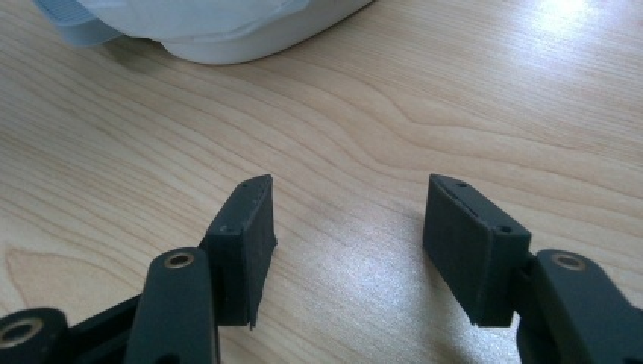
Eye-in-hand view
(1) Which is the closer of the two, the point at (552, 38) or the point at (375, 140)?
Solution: Looks like the point at (375, 140).
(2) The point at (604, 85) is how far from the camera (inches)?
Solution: 5.4 inches or so.
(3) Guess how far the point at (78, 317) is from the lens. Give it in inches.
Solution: 4.0 inches.
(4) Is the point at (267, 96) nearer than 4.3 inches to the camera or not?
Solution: nope
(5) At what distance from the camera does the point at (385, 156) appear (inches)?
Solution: The point at (385, 156) sits about 5.0 inches away.
